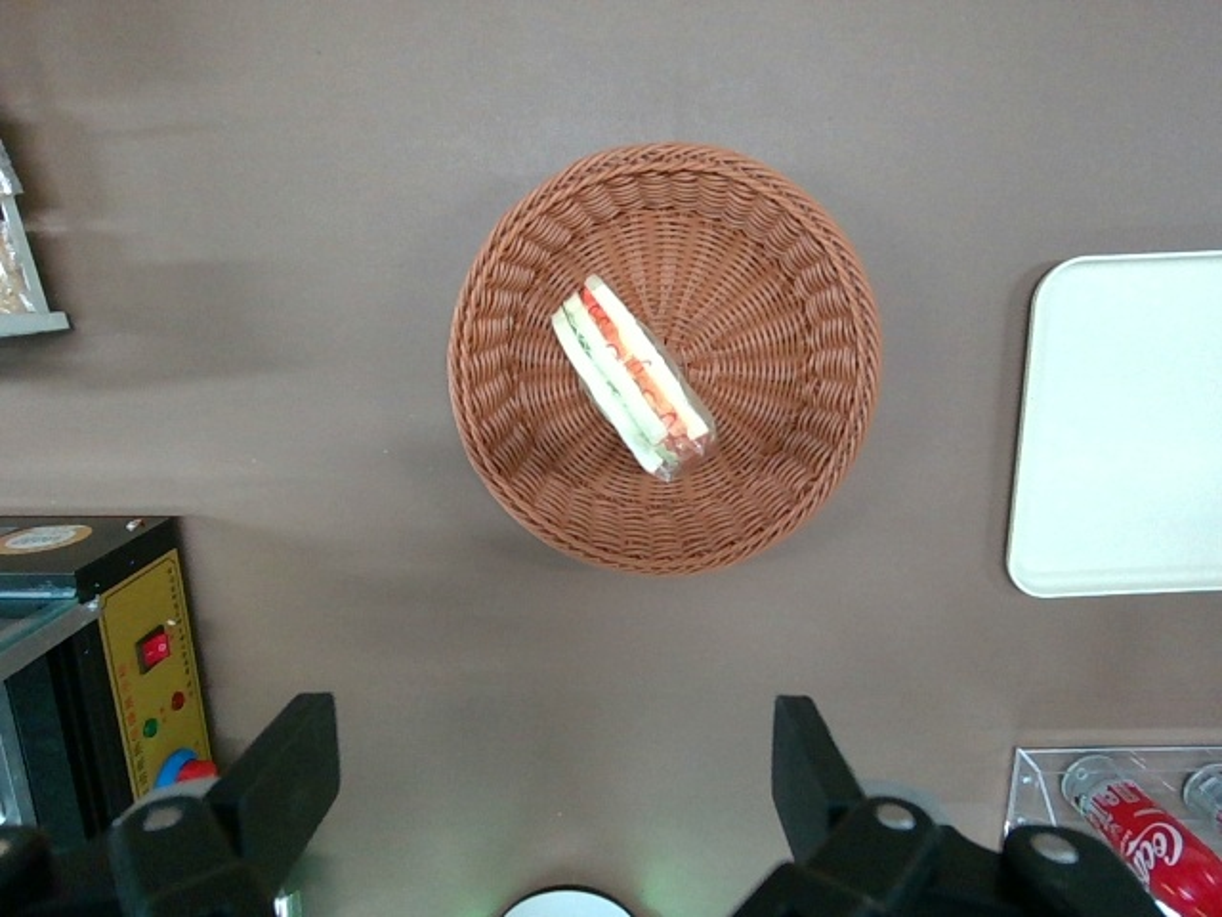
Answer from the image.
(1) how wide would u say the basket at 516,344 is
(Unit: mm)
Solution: Probably around 290 millimetres.
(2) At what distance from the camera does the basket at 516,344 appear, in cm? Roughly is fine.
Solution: It's about 54 centimetres away.
